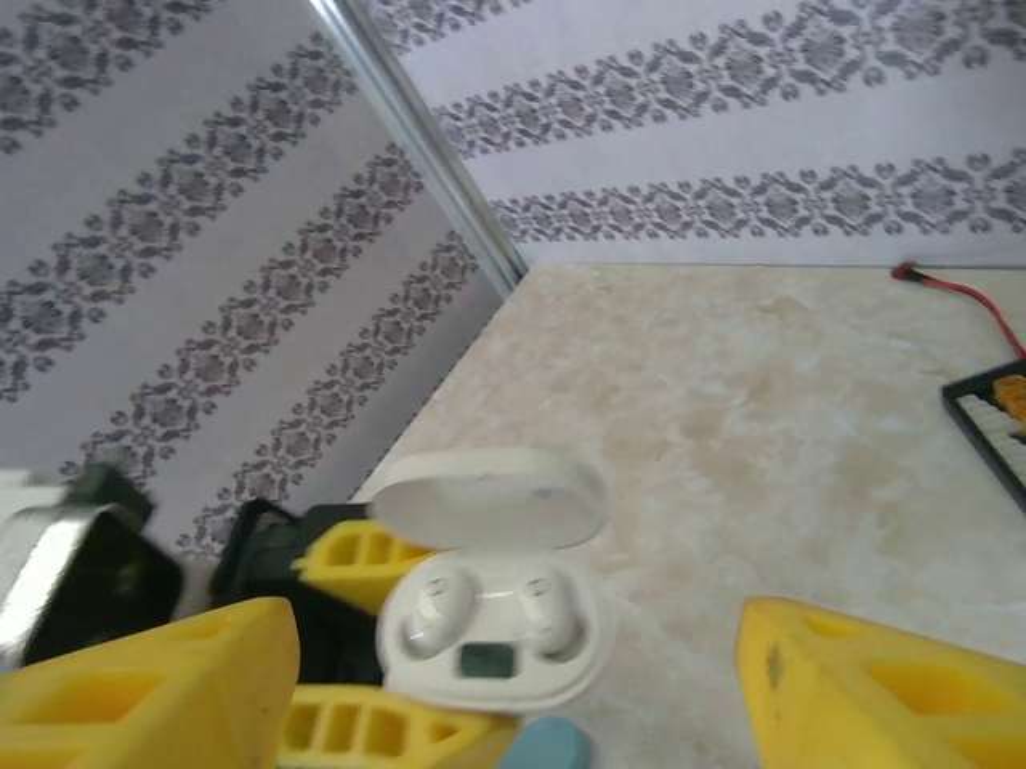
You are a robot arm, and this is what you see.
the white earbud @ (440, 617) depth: 6 inches
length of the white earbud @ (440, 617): 1 inch
